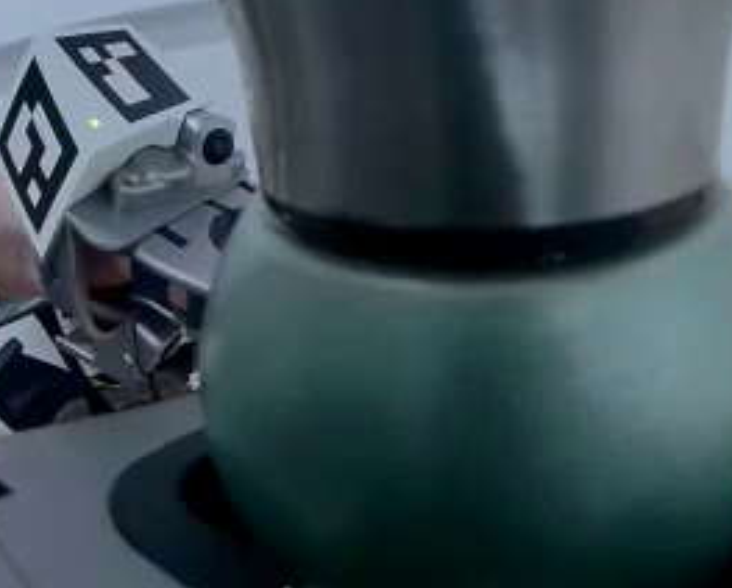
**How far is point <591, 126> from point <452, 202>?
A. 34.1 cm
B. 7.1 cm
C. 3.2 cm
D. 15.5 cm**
C

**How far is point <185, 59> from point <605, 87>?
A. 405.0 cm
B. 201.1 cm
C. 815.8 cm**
B

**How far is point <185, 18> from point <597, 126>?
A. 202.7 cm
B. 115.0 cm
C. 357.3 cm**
A

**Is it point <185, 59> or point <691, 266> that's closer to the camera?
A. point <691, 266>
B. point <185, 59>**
A

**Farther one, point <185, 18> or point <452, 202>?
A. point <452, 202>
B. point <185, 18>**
B

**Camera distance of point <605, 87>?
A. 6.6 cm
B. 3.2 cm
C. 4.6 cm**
A

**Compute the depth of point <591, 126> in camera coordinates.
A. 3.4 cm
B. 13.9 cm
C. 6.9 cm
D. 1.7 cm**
C

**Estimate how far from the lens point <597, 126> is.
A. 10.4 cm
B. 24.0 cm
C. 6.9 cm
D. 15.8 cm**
C

